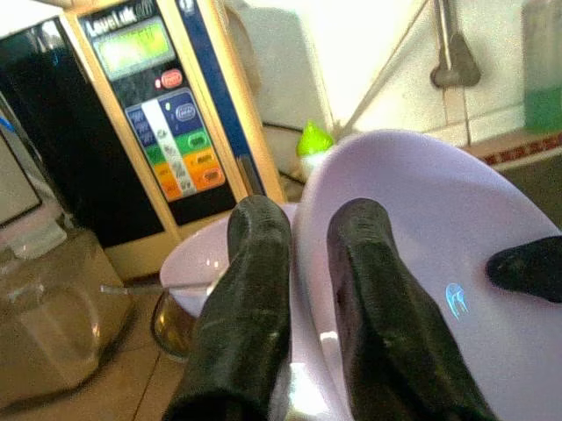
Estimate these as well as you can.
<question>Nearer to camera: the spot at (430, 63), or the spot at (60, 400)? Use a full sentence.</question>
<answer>In the comparison between the spot at (430, 63) and the spot at (60, 400), the closer to the camera is the spot at (60, 400).</answer>
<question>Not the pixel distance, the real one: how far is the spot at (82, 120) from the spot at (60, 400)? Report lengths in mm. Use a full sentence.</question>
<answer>As the crow flies, the spot at (82, 120) to the spot at (60, 400) is 252 mm.</answer>
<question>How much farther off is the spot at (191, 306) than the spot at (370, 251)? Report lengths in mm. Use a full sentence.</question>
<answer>The front-to-back separation from the spot at (370, 251) back to the spot at (191, 306) is 199 mm.</answer>
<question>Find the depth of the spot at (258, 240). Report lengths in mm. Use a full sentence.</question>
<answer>Measured from the camera, the spot at (258, 240) is 78 mm away.</answer>
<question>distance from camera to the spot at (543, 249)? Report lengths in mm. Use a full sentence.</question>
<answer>From the viewpoint of this photo, the spot at (543, 249) is 154 mm away.</answer>
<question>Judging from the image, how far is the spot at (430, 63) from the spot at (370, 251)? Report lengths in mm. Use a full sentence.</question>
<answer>Measured in 3D, the distance from the spot at (430, 63) to the spot at (370, 251) is 505 mm.</answer>
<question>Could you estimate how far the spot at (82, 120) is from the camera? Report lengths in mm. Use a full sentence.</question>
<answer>The camera depth at the spot at (82, 120) is 344 mm.</answer>
